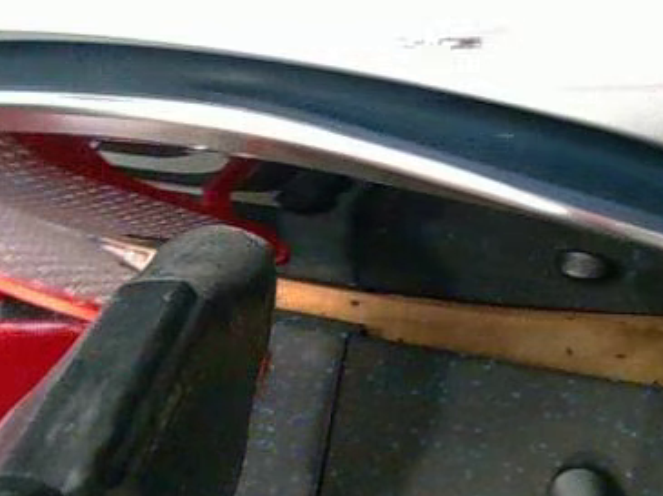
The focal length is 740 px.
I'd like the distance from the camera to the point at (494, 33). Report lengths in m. Around 0.139 meters.
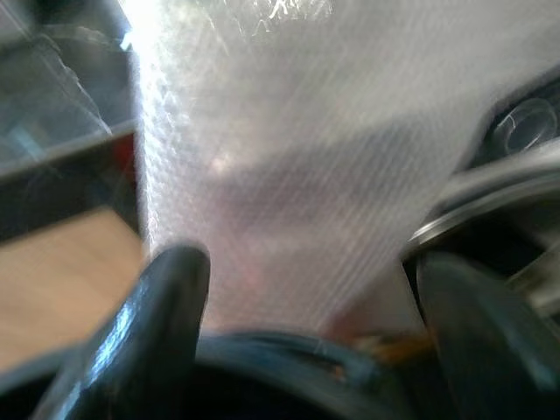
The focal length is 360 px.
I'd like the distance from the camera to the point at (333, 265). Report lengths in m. Around 0.214 meters.
